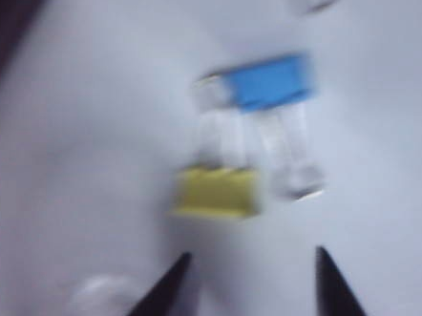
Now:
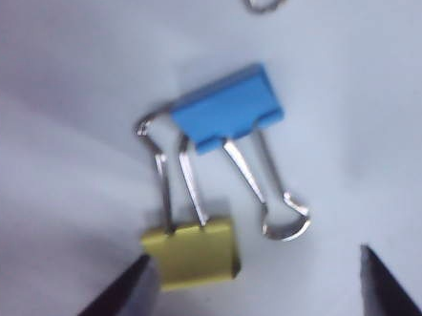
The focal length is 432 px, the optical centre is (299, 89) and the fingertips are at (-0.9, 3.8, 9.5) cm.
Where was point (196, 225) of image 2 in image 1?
[224, 171]
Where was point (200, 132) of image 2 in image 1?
[244, 96]
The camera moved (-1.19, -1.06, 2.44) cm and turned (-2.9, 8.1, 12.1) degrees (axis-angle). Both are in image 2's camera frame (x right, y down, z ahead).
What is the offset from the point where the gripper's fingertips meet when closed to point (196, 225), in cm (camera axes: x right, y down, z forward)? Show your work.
Same point in image 1: (224, 171)
Lens distortion: small
With the camera's turn undone = (224, 171) rotated by (2.9, -8.1, -12.1) degrees = (178, 172)
Shift in y = 172 - 225 = -53 px
Pixels from centre = 172 - 89 = 83 px
Depth = (focal length × move down - pixels from centre × move ahead) / shift = (432 × (-1.06) - 83 × 2.44) / (-53) = (-457.92 - 202.52) / (-53) = -660.44 / (-53) = 12.5 cm
Right of the camera = (x - centre x) × depth / focal length = (196 - 299) × 12.5 / 432 = -3.0 cm
Down from the camera = (y - centre y) × depth / focal length = (225 - 89) × 12.5 / 432 = 3.9 cm
From the fingertips = (right, down, depth) - fingertips = (-3.0, 3.9, 12.5) - (-0.9, 3.8, 9.5) = (-2.1, 0.1, 3.0) cm
Between the fingers? no
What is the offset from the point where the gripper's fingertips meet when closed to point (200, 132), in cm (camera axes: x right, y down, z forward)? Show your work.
Same point in image 1: (244, 96)
Lens distortion: small
With the camera's turn undone = (244, 96) rotated by (2.9, -8.1, -12.1) degrees = (181, 92)
Shift in y = 92 - 132 = -40 px
Pixels from centre = 92 - 89 = 3 px
Depth = (focal length × move down - pixels from centre × move ahead) / shift = (432 × (-1.06) - 3 × 2.44) / (-40) = (-457.92 - 7.32) / (-40) = -465.24 / (-40) = 11.6 cm
Right of the camera = (x - centre x) × depth / focal length = (200 - 299) × 11.6 / 432 = -2.7 cm
Down from the camera = (y - centre y) × depth / focal length = (132 - 89) × 11.6 / 432 = 1.2 cm
From the fingertips = (right, down, depth) - fingertips = (-2.7, 1.2, 11.6) - (-0.9, 3.8, 9.5) = (-1.8, -2.6, 2.1) cm
Between the fingers? no
